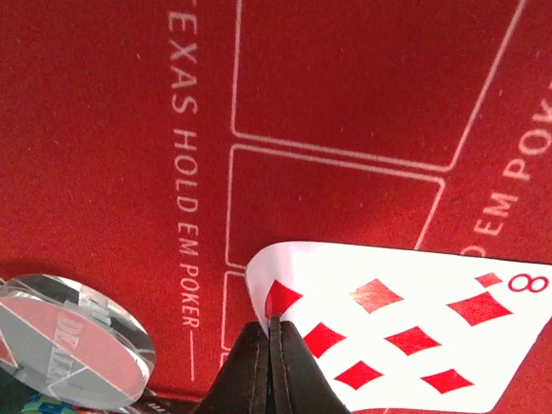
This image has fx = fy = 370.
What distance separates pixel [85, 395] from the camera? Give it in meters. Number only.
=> 0.14
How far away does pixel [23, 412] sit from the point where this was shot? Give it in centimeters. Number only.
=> 15
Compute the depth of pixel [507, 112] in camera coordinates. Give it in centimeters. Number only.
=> 7
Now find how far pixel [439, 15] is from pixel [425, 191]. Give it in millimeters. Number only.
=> 33
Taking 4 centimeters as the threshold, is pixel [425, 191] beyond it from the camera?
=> Yes.
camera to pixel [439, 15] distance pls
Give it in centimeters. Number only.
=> 6
